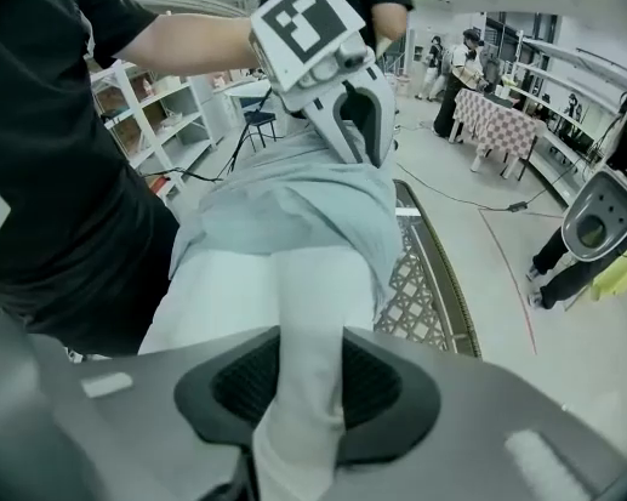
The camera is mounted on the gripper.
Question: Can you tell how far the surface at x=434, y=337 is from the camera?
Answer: Approximately 0.298 metres

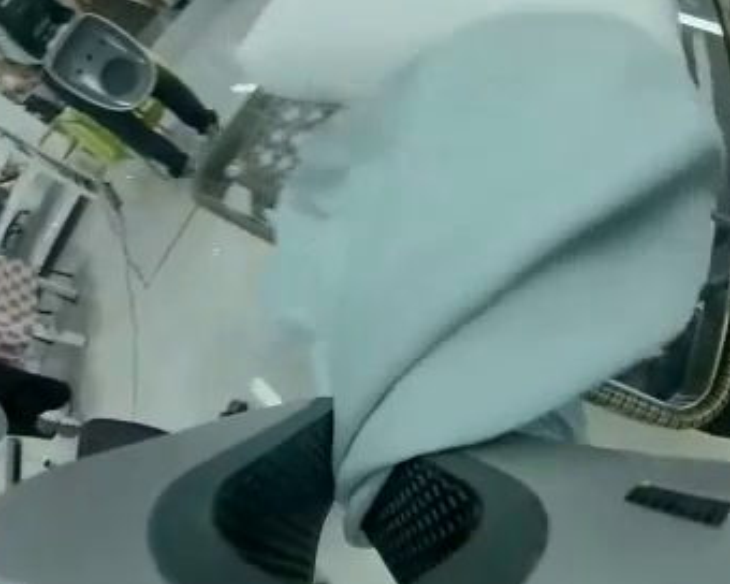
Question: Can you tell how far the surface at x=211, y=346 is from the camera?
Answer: Approximately 1.241 metres

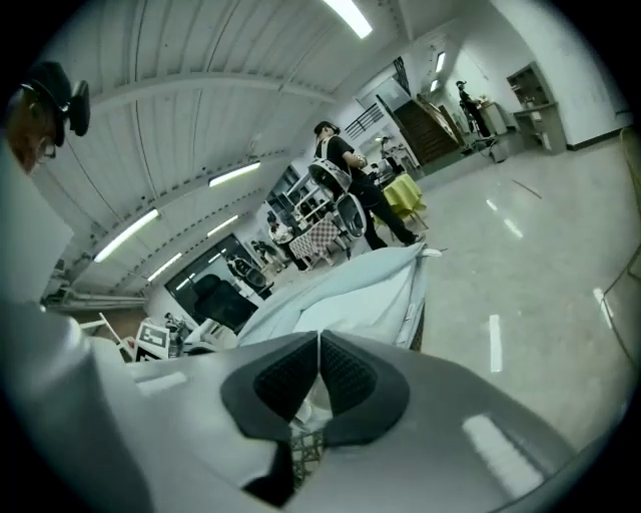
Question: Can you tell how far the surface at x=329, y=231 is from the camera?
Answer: Approximately 2.809 metres

